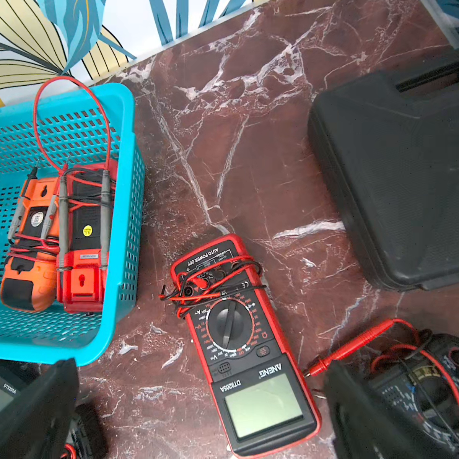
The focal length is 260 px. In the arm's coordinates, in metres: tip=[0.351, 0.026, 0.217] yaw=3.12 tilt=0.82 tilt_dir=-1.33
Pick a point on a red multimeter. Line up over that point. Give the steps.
Red multimeter: at (249, 349)
Going straight down, the gripper lands at: (243, 339)
Gap right in the picture ~ 0.005 m
Gap up in the picture ~ -0.009 m
Picture right, in the arm's axes = (cos(yaw), sin(yaw)) = (cos(3.12), sin(3.12)) = (-1.000, 0.022)
Picture up, in the arm's axes = (-sin(yaw), cos(yaw)) = (-0.022, -1.000)
Move = gap right * picture right + gap up * picture up = 0.005 * (-1.000, 0.022) + (-0.009) * (-0.022, -1.000) = (-0.005, 0.009) m
Goal = tip + move = (0.351, 0.026) + (-0.005, 0.009) = (0.346, 0.035) m
Distance to move = sqrt((-0.005)**2 + 0.009**2) = 0.010 m
Lined up to begin with (within 0.02 m)? 0.010 < 0.02, so yes
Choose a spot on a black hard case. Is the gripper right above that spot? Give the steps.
Black hard case: at (451, 170)
Going straight down, the gripper lands at: (243, 339)
Gap right in the picture ~ 0.178 m
Gap up in the picture ~ 0.126 m
Picture right, in the arm's axes = (cos(yaw), sin(yaw)) = (cos(3.12), sin(3.12)) = (-1.000, 0.022)
Picture up, in the arm's axes = (-sin(yaw), cos(yaw)) = (-0.022, -1.000)
Move = gap right * picture right + gap up * picture up = 0.178 * (-1.000, 0.022) + 0.126 * (-0.022, -1.000) = (-0.181, -0.122) m
Goal = tip + move = (0.351, 0.026) + (-0.181, -0.122) = (0.170, -0.096) m
Distance to move = sqrt((-0.181)**2 + (-0.122)**2) = 0.218 m
Lined up (within 0.02 m)? 0.218 >= 0.02, so no
